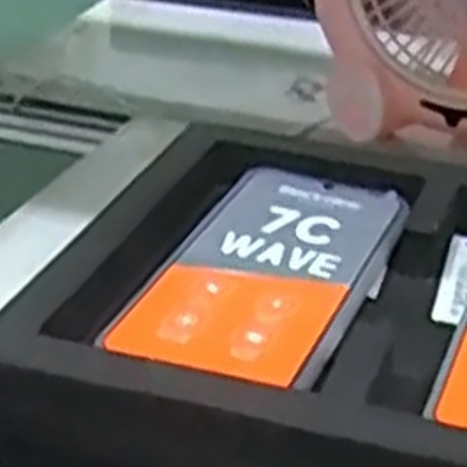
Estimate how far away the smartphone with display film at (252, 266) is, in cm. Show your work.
Edge pixels: (99, 344), (407, 205)
Actual size ≈ 13.7 cm
Size in the image = √((407 - 99)² + (344 - 205)²) = 338 px
Focal length ≈ 1120 px
Depth = focal length · actual size / size in the image = 1120 · 13.7 / 338 = 45.4 cm
